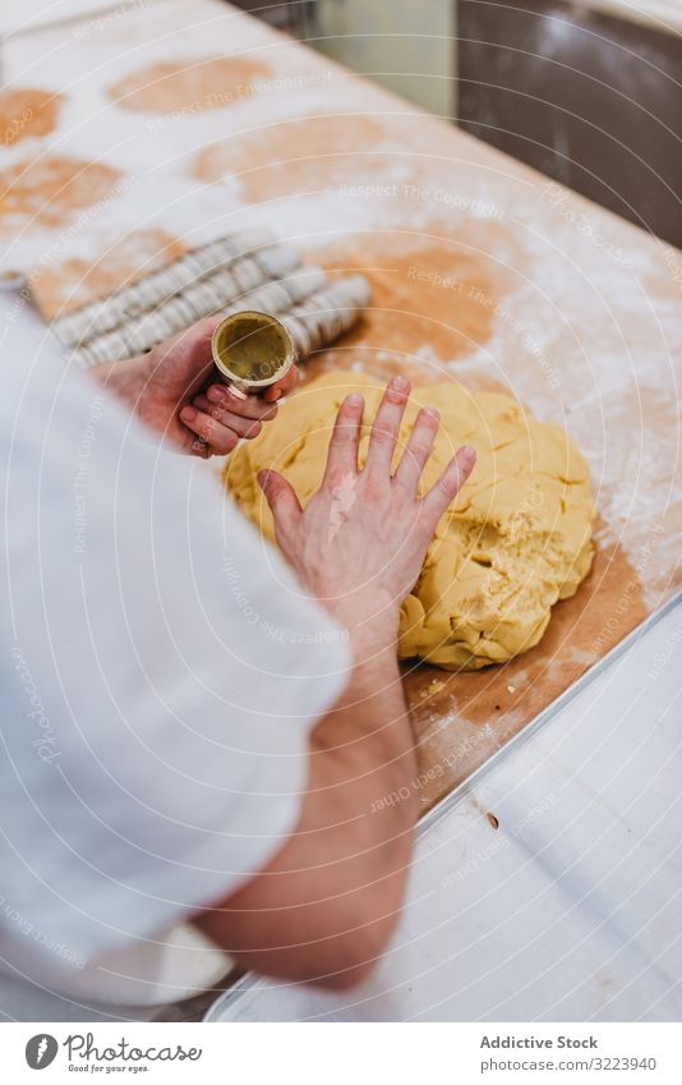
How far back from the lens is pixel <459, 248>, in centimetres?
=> Maybe 126.9 centimetres.
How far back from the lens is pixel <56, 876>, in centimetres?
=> Maybe 75.3 centimetres.
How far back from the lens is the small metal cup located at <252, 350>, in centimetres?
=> Maybe 88.1 centimetres.
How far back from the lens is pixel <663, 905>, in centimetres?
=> Maybe 82.5 centimetres.
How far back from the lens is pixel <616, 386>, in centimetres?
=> Maybe 112.2 centimetres.
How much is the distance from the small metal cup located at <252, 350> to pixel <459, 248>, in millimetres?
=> Estimated: 476 millimetres.
